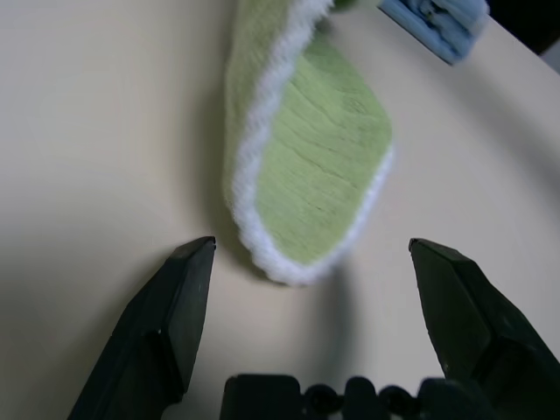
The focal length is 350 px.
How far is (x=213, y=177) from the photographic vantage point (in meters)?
0.144

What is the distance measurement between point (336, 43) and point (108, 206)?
0.225 metres

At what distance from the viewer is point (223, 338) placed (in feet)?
0.367

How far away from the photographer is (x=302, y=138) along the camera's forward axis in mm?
171

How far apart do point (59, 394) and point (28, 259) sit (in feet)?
0.129

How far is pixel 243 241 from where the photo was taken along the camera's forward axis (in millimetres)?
124

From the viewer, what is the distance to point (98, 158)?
0.125 metres

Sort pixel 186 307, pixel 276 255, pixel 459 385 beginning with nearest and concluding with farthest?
pixel 459 385 < pixel 186 307 < pixel 276 255

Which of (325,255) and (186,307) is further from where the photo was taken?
(325,255)

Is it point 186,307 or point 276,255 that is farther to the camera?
point 276,255

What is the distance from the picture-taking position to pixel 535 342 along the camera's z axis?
68mm

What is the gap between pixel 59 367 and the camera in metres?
0.091

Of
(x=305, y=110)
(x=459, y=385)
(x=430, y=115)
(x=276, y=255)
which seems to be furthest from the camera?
(x=430, y=115)

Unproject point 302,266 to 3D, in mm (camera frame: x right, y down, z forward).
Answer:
(8, 20, 133)

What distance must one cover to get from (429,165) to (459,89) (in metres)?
0.153

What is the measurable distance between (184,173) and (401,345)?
0.116m

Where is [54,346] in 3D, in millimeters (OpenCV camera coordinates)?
(-63, 36, 93)

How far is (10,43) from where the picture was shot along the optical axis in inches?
5.32

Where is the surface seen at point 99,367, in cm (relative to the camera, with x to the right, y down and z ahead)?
(-3.6, 3.0, 6.7)

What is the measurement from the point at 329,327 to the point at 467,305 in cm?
6.1

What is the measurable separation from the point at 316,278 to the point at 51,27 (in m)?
0.160

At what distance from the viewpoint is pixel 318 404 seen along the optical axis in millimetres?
63

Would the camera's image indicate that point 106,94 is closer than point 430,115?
Yes
